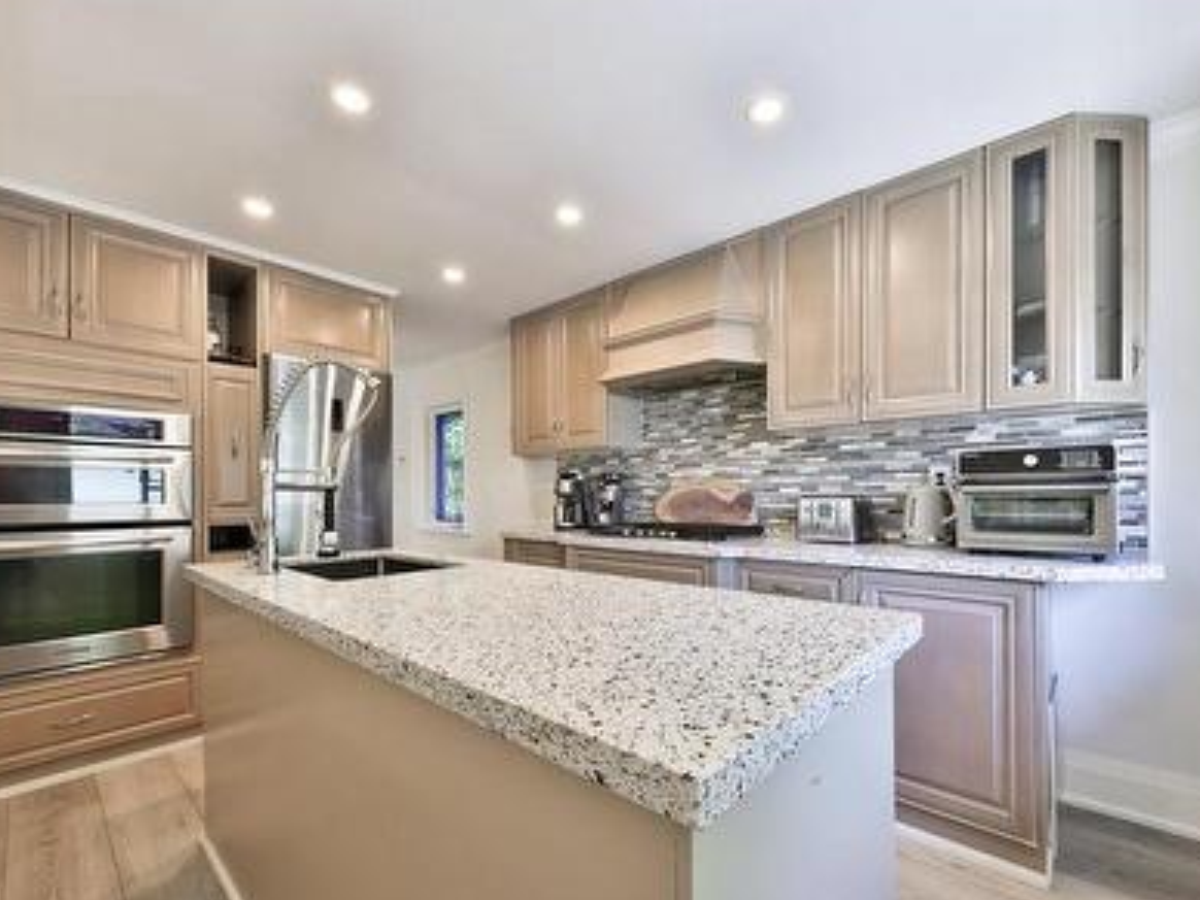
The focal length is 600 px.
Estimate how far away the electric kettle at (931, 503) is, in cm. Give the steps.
Edge pixels: (932, 470), (931, 545)
Real size ≈ 28.0 cm
Apparent size = √((932 − 931)² + (545 − 470)²) = 75 px
Distance = focal length × real size / apparent size = 600 × 28.0 / 75 = 224.0 cm
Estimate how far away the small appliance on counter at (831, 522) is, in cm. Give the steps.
Edge pixels: (796, 519), (874, 519)
Real size ≈ 31.8 cm
Apparent size = 874 − 796 = 78 px
Distance = focal length × real size / apparent size = 600 × 31.8 / 78 = 244.6 cm
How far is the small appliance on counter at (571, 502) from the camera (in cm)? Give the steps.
Edge pixels: (571, 468), (571, 530)
Real size ≈ 35.6 cm
Apparent size = 530 − 468 = 62 px
Distance = focal length × real size / apparent size = 600 × 35.6 / 62 = 344.5 cm
